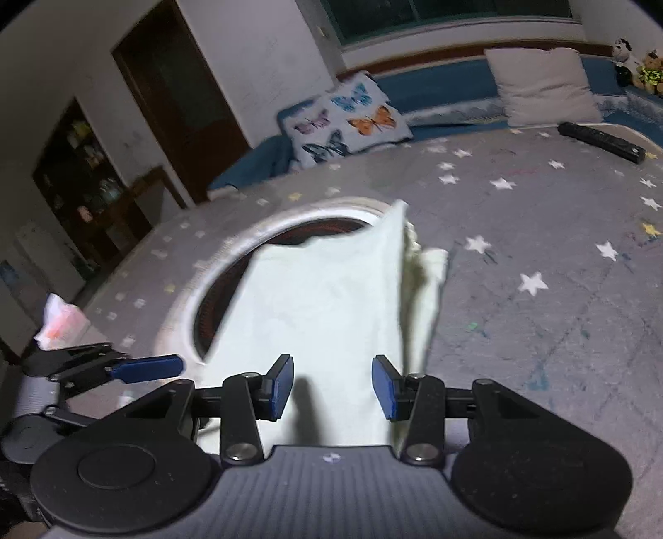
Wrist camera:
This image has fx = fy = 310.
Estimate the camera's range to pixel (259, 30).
Approximately 143.1 centimeters
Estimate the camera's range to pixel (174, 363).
Approximately 21.0 centimeters
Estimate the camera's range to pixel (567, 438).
Approximately 4.8 centimeters
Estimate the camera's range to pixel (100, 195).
Approximately 228.7 centimeters
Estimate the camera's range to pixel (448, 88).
Approximately 136.0 centimeters
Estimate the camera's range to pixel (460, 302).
Approximately 21.1 centimeters
